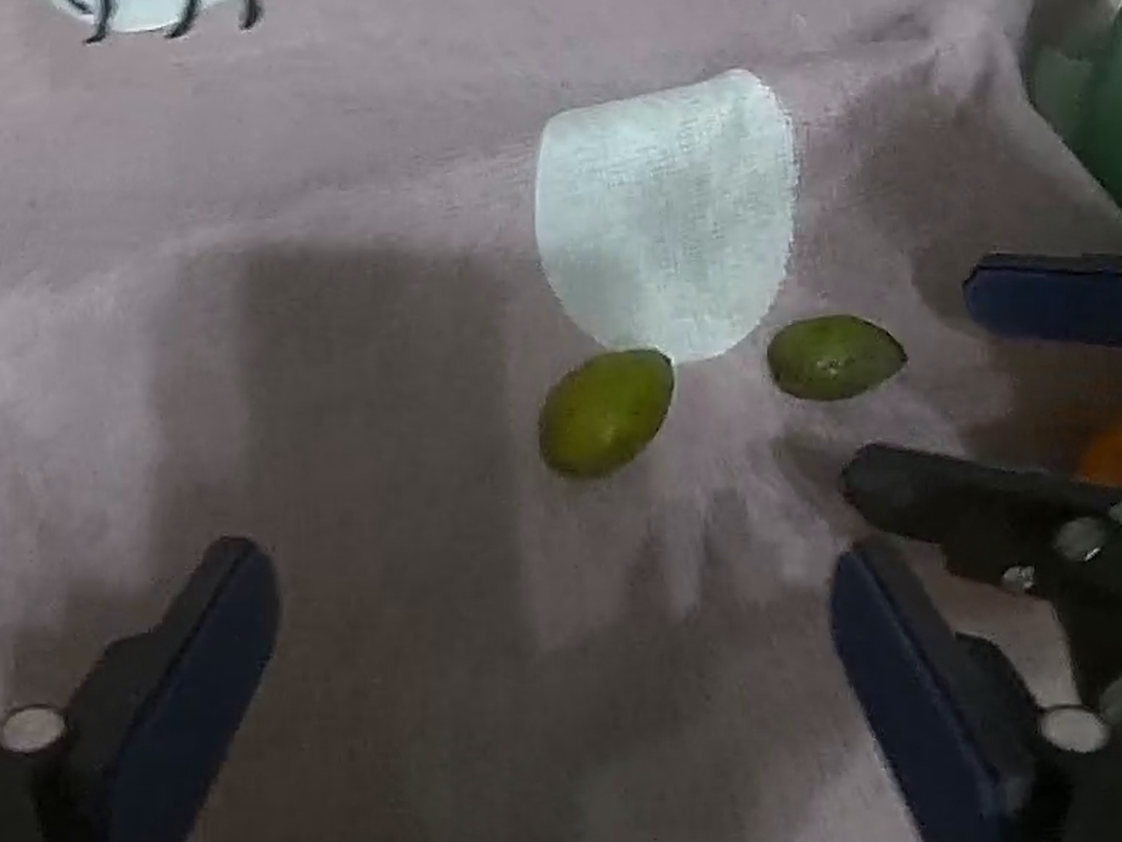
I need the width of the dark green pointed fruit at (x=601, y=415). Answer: Roughly 1.0 inches.
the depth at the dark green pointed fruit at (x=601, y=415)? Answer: About 6.5 inches from the camera.
